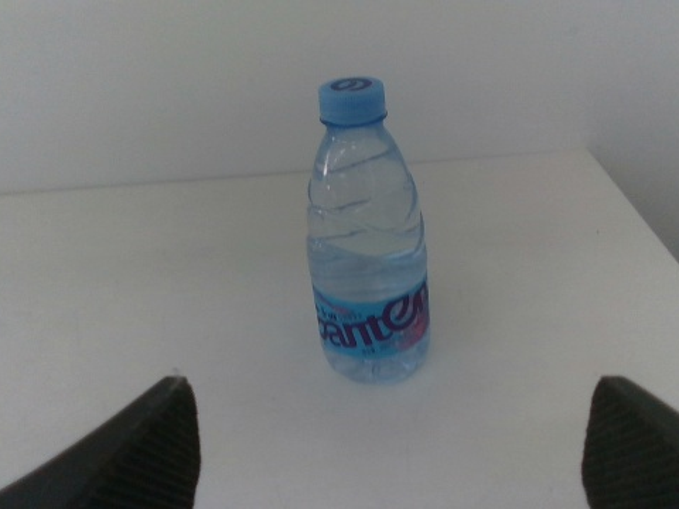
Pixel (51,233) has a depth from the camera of fifty-seven centimetres.
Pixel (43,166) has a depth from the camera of sixty-four centimetres.
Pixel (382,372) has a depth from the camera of thirty-six centimetres.
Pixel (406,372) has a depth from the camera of thirty-seven centimetres.
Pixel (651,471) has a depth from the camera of nine centimetres.
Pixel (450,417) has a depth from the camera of thirty-four centimetres.
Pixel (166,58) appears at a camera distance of fifty-nine centimetres.
